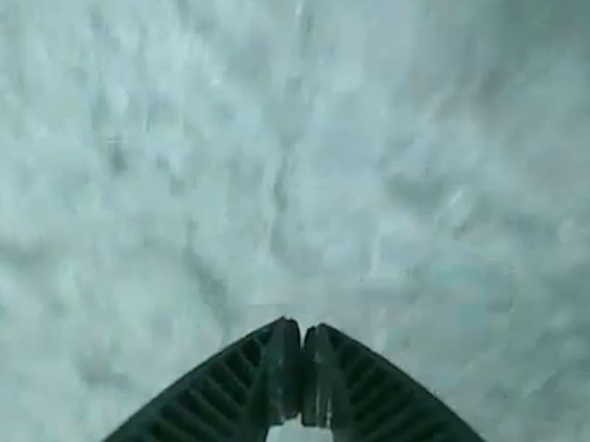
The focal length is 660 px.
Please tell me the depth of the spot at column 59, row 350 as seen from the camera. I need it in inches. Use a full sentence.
From the viewpoint of this photo, the spot at column 59, row 350 is 8.8 inches away.
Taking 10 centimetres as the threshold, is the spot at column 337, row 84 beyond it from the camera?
yes
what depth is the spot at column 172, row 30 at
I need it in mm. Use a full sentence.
The spot at column 172, row 30 has a depth from the camera of 168 millimetres.
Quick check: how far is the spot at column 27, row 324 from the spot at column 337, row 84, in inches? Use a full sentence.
Measured point to point, the spot at column 27, row 324 and the spot at column 337, row 84 are 5.0 inches apart.
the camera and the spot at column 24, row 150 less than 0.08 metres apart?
no
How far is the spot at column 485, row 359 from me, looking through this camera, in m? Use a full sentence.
The spot at column 485, row 359 lies at roughly 0.205 metres from the camera.
